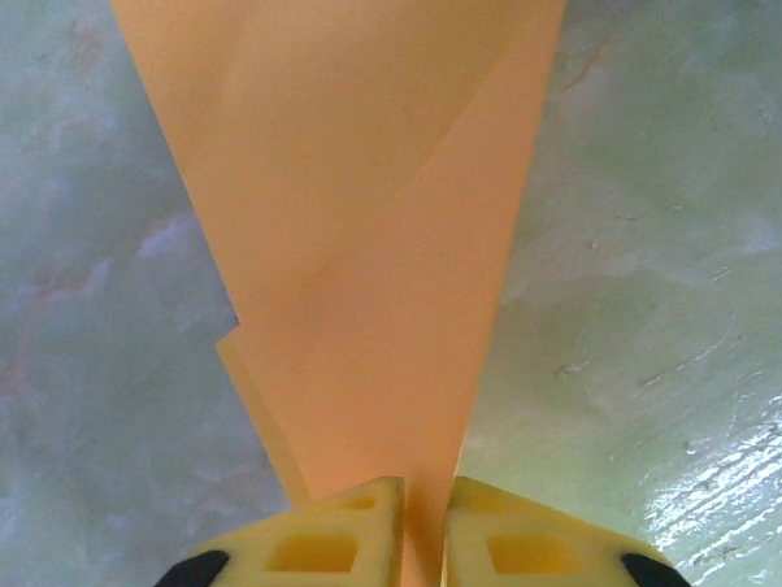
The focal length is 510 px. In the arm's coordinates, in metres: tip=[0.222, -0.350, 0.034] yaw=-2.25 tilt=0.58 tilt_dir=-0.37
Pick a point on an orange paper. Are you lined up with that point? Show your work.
Orange paper: pixel (351, 139)
Going straight down, the gripper lands at: (437, 450)
Error right in the picture ~ -0.021 m
Error up in the picture ~ 0.070 m
Picture right, in the arm's axes = (cos(yaw), sin(yaw)) = (cos(-2.25), sin(-2.25)) = (-0.628, -0.778)
Picture up, in the arm's axes = (-sin(yaw), cos(yaw)) = (0.778, -0.628)
Move = error right * picture right + error up * picture up = -0.021 * (-0.628, -0.778) + 0.070 * (0.778, -0.628) = (0.068, -0.028) m
Target = tip + move = (0.222, -0.350) + (0.068, -0.028) = (0.290, -0.378) m
Length of the move = sqrt(0.068**2 + (-0.028)**2) = 0.074 m
Lined up (within 0.02 m)? 0.074 >= 0.02, so no
